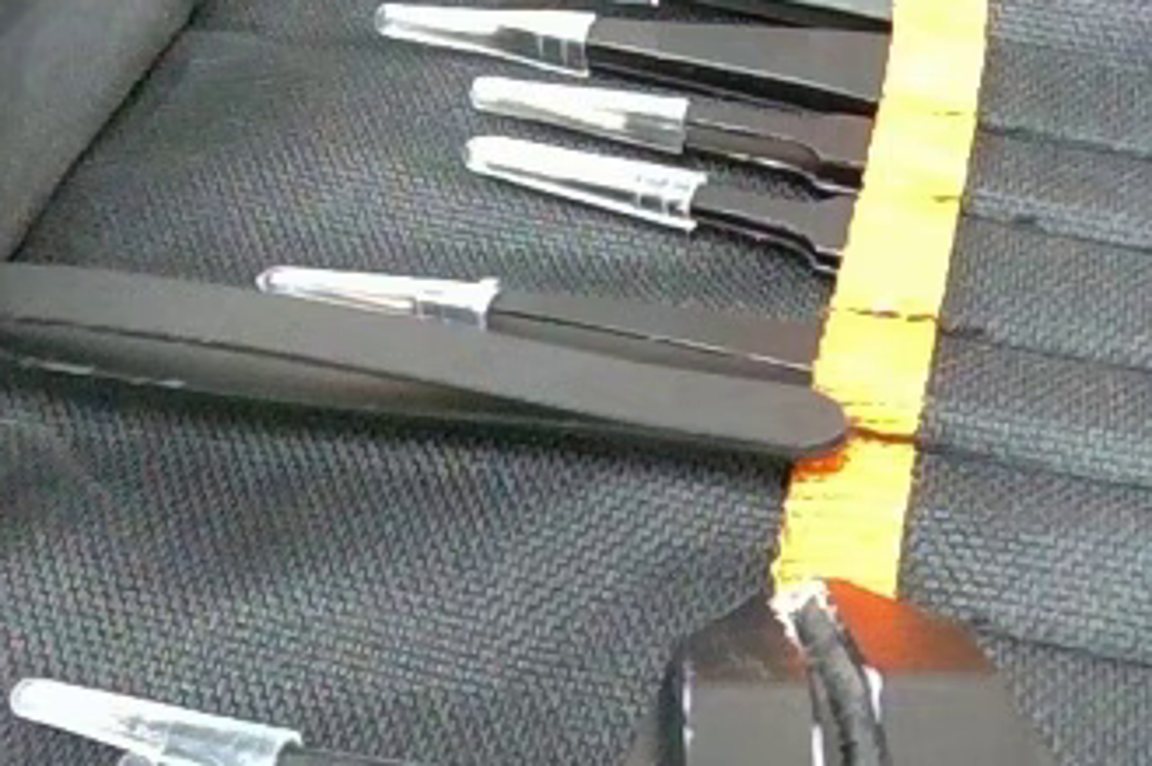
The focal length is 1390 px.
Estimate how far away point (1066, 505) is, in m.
0.110
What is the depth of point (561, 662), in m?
0.106
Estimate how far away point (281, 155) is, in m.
0.141
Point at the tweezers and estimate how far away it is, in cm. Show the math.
Pixel: (789, 68)
Edge pixels: (399, 40), (884, 74)
Apparent size = sqrt((884 - 399)**2 + (74 - 40)**2) = 486 px
True size ~ 5.4 cm
Distance from the camera = focal length * true size / apparent size = 1390 * 5.4 / 486 = 15.4 cm
